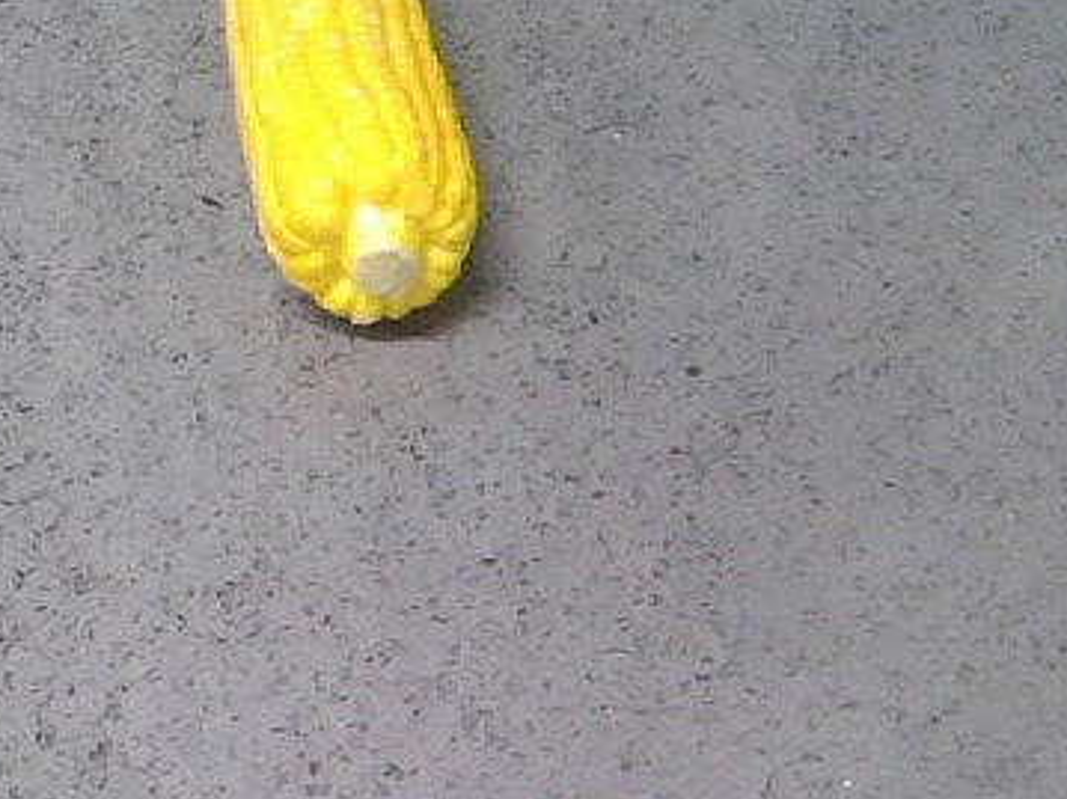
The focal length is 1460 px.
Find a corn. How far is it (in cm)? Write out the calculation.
Location: (355, 144)
Edge pixels: (240, 134), (450, 91)
Size in the image = sqrt((450 - 240)^2 + (134 - 91)^2) = 214 px
Physical size ≈ 4.9 cm
Distance from the camera = focal length * physical size / size in the image = 1460 * 4.9 / 214 = 33.4 cm
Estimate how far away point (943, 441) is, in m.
0.33
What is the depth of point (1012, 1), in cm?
41.8
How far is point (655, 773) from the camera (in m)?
0.28
